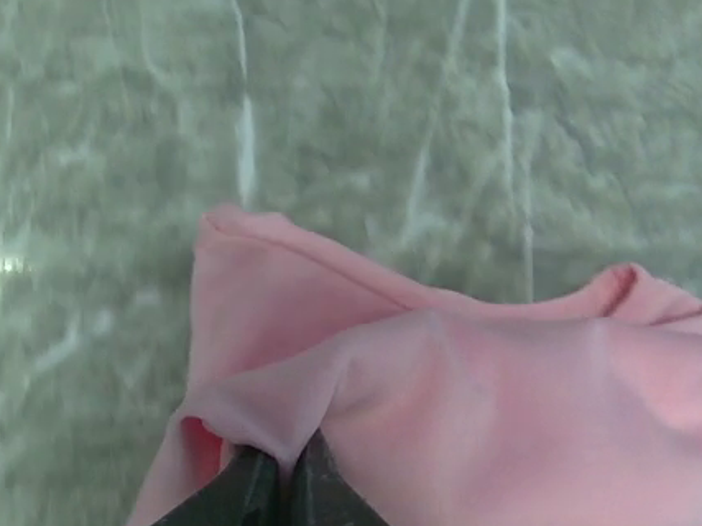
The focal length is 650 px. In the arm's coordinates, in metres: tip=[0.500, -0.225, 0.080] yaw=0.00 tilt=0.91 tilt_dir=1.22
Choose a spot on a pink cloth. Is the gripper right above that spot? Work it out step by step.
Pink cloth: pixel (568, 429)
Spot straight below the gripper: (225, 408)
Error right in the image ≈ 0.073 m
Error up in the image ≈ 0.000 m
Image right, in the arm's axes = (cos(yaw), sin(yaw)) = (cos(0.00), sin(0.00)) = (1.000, 0.000)
Image up, in the arm's axes = (-sin(yaw), cos(yaw)) = (0.000, 1.000)
Move = error right × image right + error up × image up = 0.073 × (1.000, 0.000) + 0.000 × (0.000, 1.000) = (0.073, 0.000) m
New position = tip + move = (0.500, -0.225) + (0.073, 0.000) = (0.573, -0.225) m
Length of the move = √(0.073² + 0.000²) = 0.073 m
Lined up (within 0.02 m)? 0.073 ≥ 0.02, so no
